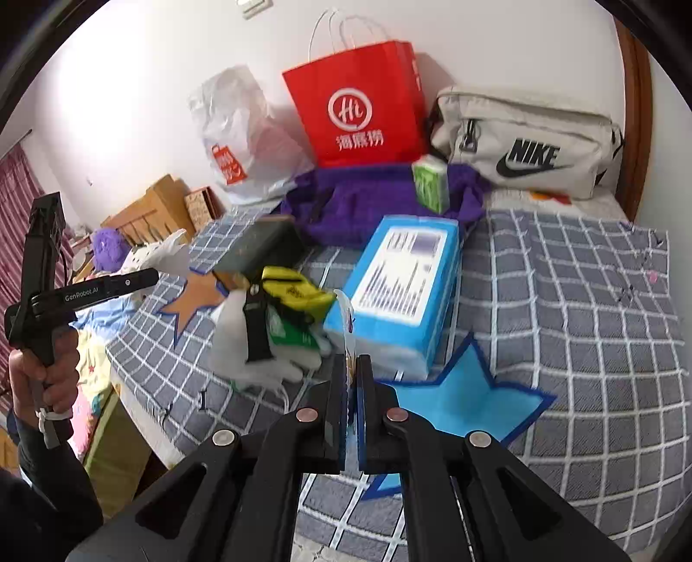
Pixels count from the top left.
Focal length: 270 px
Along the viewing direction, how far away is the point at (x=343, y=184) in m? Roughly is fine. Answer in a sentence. The point at (x=343, y=184) lies at roughly 0.51 meters from the camera.
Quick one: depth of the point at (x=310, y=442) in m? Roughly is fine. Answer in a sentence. The z-distance from the camera to the point at (x=310, y=442) is 0.07 meters.
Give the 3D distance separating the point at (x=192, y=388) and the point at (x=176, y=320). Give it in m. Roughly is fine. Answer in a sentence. The point at (x=192, y=388) and the point at (x=176, y=320) sit about 0.16 meters from each other.
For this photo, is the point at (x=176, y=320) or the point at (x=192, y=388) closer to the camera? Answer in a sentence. Of the point at (x=176, y=320) and the point at (x=192, y=388), the shallower in depth is the point at (x=192, y=388).
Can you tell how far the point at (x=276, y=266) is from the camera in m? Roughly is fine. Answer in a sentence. Measured from the camera, the point at (x=276, y=266) is 0.35 meters away.
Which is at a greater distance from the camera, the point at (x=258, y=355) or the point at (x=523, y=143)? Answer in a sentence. Of the point at (x=258, y=355) and the point at (x=523, y=143), the more distant from the viewpoint is the point at (x=523, y=143).
